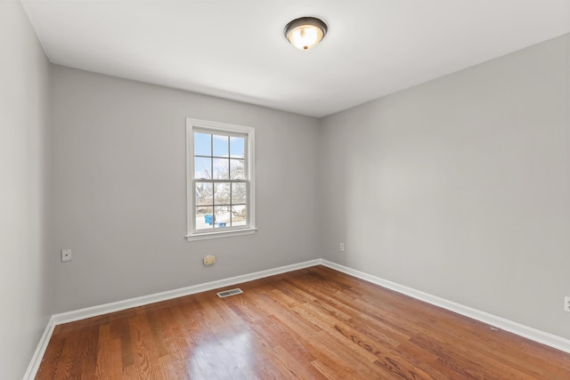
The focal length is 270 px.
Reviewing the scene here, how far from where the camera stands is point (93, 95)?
278 cm

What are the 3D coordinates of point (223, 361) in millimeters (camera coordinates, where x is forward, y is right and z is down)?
(2033, -463, 1304)

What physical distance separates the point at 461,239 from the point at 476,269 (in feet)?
1.00

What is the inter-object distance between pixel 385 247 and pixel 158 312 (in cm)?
281

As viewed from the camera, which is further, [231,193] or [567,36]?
[231,193]

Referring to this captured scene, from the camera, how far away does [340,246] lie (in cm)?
424

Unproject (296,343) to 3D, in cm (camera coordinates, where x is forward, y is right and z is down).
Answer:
(227, 9, 130)

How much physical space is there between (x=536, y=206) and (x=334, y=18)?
2.31 m

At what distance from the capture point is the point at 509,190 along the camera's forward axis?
2.46m

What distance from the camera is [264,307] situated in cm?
294

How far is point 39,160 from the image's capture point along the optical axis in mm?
2184

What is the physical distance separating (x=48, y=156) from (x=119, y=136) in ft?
2.12

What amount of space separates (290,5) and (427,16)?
1003 mm

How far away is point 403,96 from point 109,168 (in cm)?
350

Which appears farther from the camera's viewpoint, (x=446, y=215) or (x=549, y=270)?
(x=446, y=215)

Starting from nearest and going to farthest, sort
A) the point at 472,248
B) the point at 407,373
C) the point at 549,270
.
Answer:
the point at 407,373, the point at 549,270, the point at 472,248

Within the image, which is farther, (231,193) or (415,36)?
(231,193)

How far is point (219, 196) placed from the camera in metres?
3.67

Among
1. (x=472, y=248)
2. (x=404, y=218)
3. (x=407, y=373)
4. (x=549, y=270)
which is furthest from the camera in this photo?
(x=404, y=218)

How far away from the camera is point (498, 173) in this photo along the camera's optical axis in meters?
2.53

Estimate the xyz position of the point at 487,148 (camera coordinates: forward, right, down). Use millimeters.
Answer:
(2600, 1966, -406)

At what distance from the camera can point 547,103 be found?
7.36 ft

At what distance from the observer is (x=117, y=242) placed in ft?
9.48
